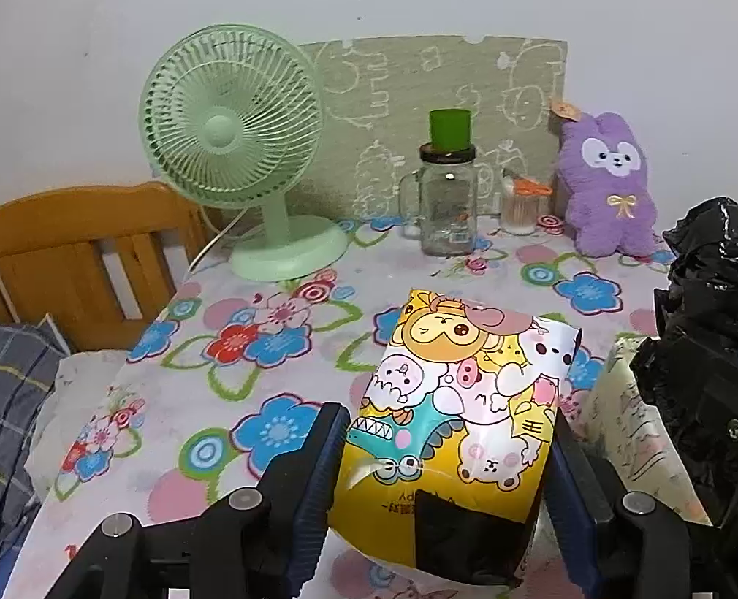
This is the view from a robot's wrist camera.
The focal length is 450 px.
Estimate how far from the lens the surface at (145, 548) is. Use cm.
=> 6.8 cm
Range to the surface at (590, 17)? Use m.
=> 0.503 m
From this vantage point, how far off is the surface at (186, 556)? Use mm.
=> 68 mm
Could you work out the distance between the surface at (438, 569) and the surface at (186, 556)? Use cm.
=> 5.4 cm
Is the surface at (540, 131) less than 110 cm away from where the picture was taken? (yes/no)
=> yes
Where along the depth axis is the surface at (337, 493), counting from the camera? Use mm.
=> 95 mm
